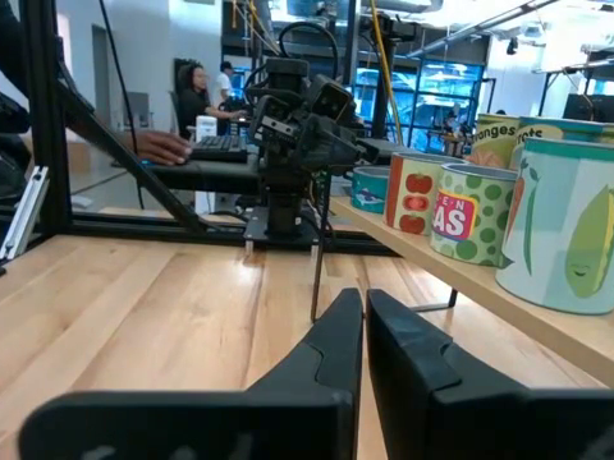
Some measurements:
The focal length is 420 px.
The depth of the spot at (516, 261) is 23 centimetres.
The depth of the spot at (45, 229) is 67 centimetres.
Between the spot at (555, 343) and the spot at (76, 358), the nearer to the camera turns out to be the spot at (555, 343).
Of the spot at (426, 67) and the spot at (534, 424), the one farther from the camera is the spot at (426, 67).
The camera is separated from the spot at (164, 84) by 443 centimetres.
